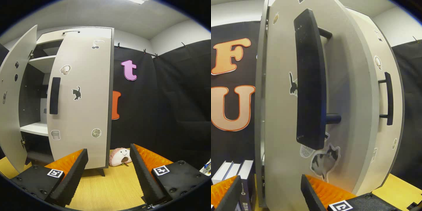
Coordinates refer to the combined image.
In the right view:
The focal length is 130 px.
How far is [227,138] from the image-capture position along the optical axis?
62.9 cm

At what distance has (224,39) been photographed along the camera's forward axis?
643mm

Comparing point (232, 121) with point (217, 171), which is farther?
point (232, 121)

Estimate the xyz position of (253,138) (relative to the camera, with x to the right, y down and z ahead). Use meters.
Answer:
(-0.395, 0.242, 0.696)

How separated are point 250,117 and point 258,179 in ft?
1.701

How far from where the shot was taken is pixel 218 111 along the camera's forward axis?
2.004ft

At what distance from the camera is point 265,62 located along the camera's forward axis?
30.6 cm

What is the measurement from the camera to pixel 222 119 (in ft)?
2.032

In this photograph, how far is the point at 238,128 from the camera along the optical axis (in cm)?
66.2

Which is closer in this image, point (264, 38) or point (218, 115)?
point (264, 38)

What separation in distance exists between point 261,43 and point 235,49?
59.8cm

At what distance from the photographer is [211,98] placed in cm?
59.1

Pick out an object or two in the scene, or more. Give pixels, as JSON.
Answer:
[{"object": "books", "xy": [242, 194]}, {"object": "black bar handle", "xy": [309, 80]}, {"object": "black-and-white cat sticker", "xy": [323, 162]}]

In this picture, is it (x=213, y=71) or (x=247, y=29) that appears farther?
(x=247, y=29)

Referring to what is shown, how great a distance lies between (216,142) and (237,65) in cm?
62.7

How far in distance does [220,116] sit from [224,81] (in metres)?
0.267

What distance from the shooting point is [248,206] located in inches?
10.33

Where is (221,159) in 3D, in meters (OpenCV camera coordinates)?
(-0.626, 0.424, 0.600)
